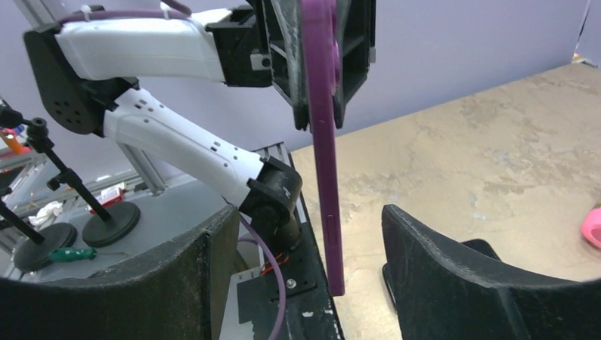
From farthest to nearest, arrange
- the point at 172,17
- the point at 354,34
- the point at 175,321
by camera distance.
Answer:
the point at 172,17 → the point at 354,34 → the point at 175,321

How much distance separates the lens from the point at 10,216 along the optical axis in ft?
2.033

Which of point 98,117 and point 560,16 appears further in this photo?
point 560,16

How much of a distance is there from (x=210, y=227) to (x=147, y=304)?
0.047 metres

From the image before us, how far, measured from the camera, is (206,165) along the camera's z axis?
426mm

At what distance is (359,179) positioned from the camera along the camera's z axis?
0.613m

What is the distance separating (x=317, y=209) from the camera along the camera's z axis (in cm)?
58.4

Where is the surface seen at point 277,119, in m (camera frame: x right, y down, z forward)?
(-0.051, -0.112, 0.732)

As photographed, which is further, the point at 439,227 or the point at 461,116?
the point at 461,116

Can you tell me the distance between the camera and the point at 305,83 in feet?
0.447

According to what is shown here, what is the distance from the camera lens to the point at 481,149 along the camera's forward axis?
1.934 ft

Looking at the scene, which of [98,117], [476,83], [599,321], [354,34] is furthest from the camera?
[476,83]

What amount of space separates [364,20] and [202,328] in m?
0.174

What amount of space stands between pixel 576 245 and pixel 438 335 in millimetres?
468

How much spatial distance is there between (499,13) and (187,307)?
0.820m

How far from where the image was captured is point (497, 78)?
0.757 m

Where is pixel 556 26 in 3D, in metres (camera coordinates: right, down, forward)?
(0.573, -0.322, 0.709)

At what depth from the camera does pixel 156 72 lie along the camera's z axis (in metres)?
0.348

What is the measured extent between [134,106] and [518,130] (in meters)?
0.648

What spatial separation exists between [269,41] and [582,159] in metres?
0.576

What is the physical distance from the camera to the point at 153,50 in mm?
331

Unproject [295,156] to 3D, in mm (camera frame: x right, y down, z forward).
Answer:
(-9, -30, 727)

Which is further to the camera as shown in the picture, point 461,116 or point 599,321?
point 461,116
